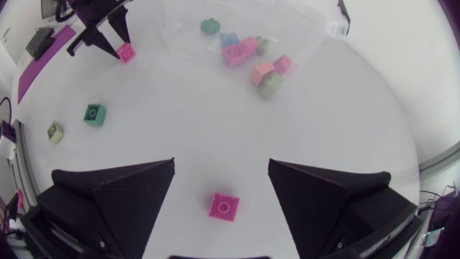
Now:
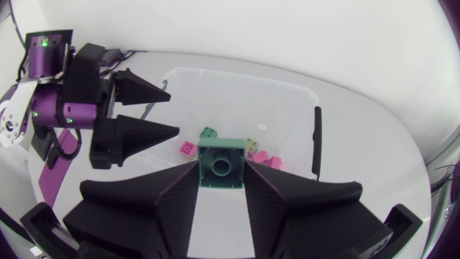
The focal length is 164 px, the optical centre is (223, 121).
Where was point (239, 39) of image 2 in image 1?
out of view
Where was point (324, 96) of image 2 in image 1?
[338, 48]
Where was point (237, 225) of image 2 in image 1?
[222, 117]
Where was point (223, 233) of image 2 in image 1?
[201, 123]
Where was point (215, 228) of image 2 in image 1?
[192, 113]
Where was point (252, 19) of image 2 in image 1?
out of view
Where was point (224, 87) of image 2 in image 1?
out of view
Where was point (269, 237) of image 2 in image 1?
on the gripper
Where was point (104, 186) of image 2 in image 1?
on the gripper
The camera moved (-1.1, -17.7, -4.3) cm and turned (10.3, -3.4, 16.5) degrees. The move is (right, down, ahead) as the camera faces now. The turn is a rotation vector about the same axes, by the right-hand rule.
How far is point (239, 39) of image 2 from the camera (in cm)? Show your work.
Match in image 1: out of view, so can't triangulate
Estimated depth: about 53.0 cm
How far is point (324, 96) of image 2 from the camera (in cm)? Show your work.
Match in image 1: (338, 48)
Lens distortion: too large to triangulate
Estimated depth: about 45.9 cm
